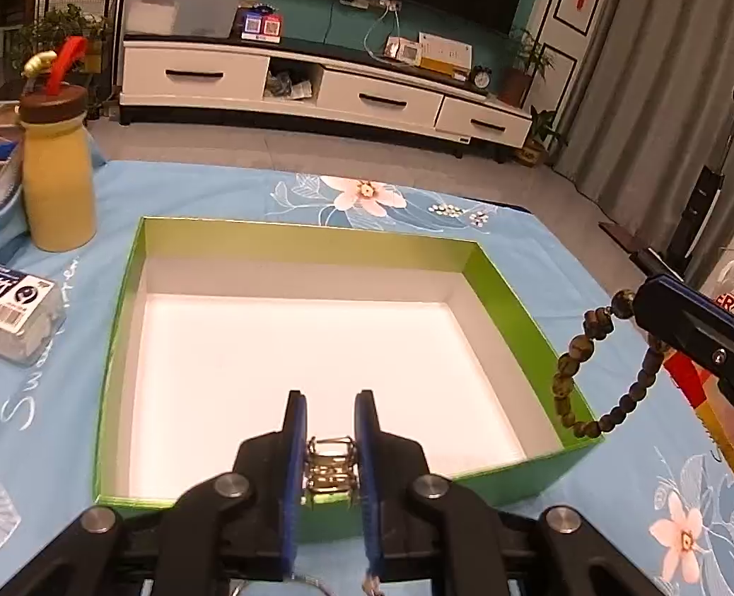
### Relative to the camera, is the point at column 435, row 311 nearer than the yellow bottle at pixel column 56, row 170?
no

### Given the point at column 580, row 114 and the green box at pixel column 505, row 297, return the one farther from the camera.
the point at column 580, row 114

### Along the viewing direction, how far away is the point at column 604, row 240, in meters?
2.000 m

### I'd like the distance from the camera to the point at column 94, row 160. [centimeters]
40.4 cm

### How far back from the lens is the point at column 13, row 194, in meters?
0.270 m

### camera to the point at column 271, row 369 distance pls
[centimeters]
29.7 cm

